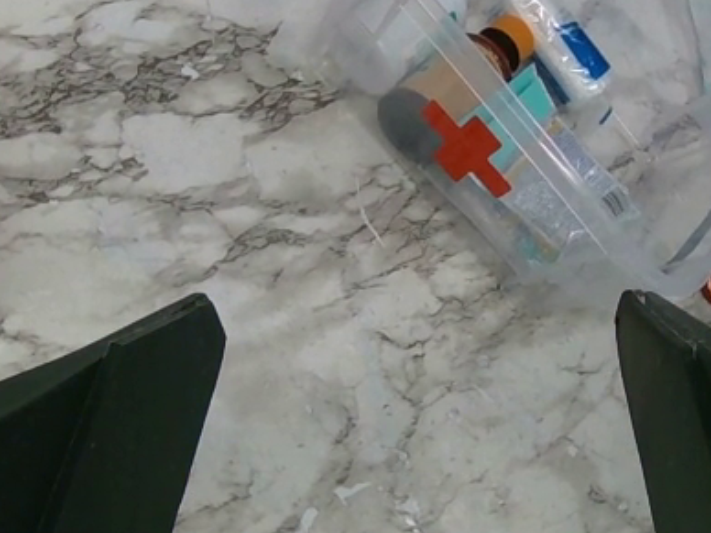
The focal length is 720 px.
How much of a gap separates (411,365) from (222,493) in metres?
0.109

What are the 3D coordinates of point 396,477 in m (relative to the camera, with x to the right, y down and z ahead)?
(0.022, 0.105, 0.367)

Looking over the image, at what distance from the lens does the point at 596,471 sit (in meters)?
0.401

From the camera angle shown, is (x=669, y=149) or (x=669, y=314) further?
(x=669, y=149)

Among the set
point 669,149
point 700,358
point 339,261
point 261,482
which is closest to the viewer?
point 700,358

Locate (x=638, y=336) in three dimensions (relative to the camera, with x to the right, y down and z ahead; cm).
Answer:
(5.3, 1.3, 12.9)

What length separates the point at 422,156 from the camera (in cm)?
37.7

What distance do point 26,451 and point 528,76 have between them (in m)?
0.352

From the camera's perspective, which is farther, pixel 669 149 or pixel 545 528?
pixel 669 149

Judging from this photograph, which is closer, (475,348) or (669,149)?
(475,348)

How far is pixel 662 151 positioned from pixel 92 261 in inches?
13.78

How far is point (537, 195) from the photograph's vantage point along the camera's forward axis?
32.2cm

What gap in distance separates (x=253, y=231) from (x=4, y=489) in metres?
0.287

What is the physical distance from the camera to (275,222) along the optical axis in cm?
37.1

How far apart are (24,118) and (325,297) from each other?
0.530ft

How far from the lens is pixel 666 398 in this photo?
11.4 cm

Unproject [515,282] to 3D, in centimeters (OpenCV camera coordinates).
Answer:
(9.2, 0.9, 40.6)

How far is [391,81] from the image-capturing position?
35.3cm

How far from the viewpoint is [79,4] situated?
360mm

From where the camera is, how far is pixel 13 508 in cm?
8.5

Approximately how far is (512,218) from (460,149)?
4.6 centimetres

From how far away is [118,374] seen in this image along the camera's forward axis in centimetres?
10.9

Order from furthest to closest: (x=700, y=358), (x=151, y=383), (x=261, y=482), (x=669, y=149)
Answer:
(x=669, y=149), (x=261, y=482), (x=151, y=383), (x=700, y=358)
